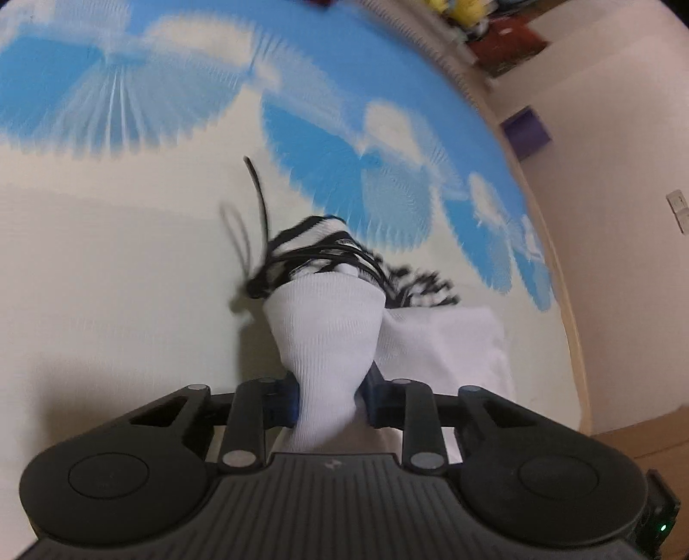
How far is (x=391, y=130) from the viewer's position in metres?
0.426

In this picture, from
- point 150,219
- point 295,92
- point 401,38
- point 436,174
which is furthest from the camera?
point 401,38

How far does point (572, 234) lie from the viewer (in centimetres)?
106.9

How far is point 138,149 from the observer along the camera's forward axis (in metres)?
0.174

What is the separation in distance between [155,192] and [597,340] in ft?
4.515

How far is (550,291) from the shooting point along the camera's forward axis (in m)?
0.777

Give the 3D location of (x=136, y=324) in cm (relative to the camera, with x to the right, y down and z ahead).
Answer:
(-10.5, 1.9, 14.4)

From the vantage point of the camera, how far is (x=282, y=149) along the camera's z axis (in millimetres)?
265

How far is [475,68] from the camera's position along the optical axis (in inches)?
43.77

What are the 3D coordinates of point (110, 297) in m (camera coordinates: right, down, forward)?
(-0.120, 0.005, 0.139)

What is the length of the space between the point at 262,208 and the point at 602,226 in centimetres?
138.3

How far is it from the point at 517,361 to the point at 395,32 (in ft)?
3.298

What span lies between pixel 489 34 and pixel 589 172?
78.2 centimetres

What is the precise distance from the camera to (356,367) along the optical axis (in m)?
0.125

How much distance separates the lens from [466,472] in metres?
0.053

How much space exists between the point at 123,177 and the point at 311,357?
16.4 cm

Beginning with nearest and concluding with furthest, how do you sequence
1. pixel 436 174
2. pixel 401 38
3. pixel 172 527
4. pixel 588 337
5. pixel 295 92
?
pixel 172 527, pixel 295 92, pixel 436 174, pixel 401 38, pixel 588 337

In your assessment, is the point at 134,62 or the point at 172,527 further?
the point at 134,62

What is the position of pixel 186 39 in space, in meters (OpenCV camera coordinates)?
(-0.156, -0.259, 0.230)

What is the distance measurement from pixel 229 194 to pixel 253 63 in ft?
0.636

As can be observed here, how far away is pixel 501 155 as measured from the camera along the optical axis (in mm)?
974

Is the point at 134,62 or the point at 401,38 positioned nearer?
the point at 134,62
